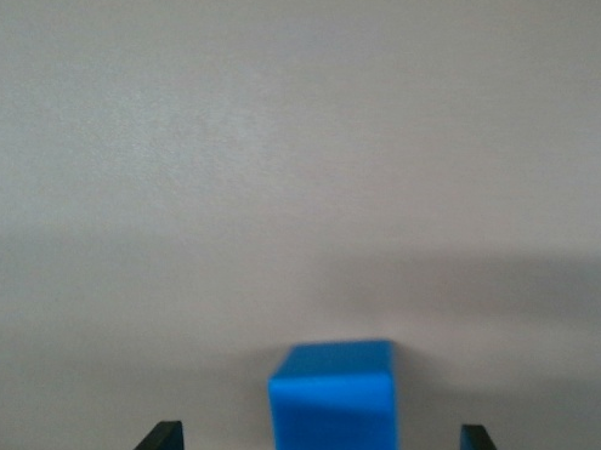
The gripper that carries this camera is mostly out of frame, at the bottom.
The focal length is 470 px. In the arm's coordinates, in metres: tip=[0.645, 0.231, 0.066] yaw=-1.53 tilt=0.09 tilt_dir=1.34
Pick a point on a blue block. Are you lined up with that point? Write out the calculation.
Blue block: at (332, 391)
Spot straight below the gripper: (335, 408)
Offset right in the picture ≈ -0.001 m
Offset up in the picture ≈ 0.007 m
Picture right, in the arm's axes = (cos(yaw), sin(yaw)) = (cos(-1.53), sin(-1.53)) = (0.041, -0.999)
Picture up, in the arm's axes = (-sin(yaw), cos(yaw)) = (0.999, 0.041)
Move = offset right · picture right + offset up · picture up = -0.001 · (0.041, -0.999) + 0.007 · (0.999, 0.041) = (0.007, 0.001) m
New position = tip + move = (0.645, 0.231) + (0.007, 0.001) = (0.652, 0.232) m
Length of the move = √(0.007² + 0.001²) = 0.007 m
Lined up (within 0.02 m)? 0.007 < 0.02, so yes
